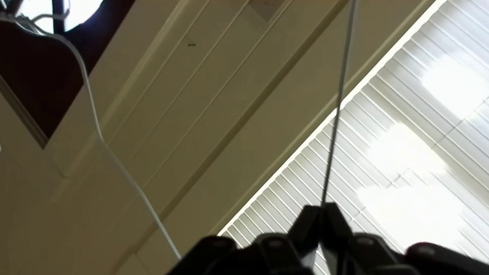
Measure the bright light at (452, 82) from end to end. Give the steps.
Real size ~ 10.9 cm
Edges: (433, 65), (478, 105)
Size in pixels = sqrt((478 - 433)**2 + (105 - 65)**2) = 60 px
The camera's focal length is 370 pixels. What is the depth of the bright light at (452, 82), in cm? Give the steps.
Depth = focal length * real size / size in pixels = 370 * 10.9 / 60 = 67.2 cm
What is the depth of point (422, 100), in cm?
69.6
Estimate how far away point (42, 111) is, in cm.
112.6
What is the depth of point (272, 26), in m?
0.807
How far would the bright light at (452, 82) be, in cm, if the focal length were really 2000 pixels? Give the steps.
Depth = focal length * real size / size in pixels = 2000 * 10.9 / 60 = 363.3 cm
